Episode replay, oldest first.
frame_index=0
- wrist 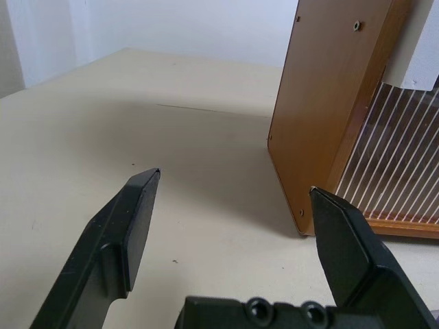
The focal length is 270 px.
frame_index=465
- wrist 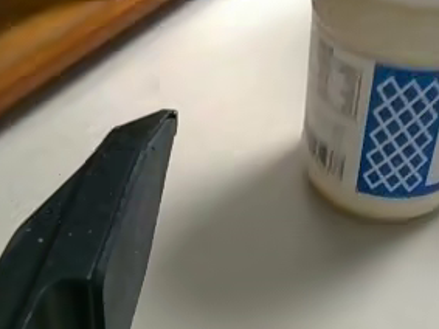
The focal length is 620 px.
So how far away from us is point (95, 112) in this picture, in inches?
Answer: 10.3 inches
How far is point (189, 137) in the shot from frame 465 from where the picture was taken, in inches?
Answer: 9.7 inches
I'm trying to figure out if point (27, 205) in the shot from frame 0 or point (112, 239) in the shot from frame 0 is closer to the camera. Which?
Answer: Point (112, 239) in the shot from frame 0
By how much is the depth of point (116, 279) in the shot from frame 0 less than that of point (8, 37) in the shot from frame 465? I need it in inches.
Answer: 7.6 inches
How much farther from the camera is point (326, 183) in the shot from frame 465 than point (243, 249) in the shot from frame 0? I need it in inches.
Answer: 1.1 inches
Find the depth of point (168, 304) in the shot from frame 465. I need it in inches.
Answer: 7.5 inches
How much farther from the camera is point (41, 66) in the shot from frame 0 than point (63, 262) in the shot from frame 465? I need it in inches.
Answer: 22.7 inches
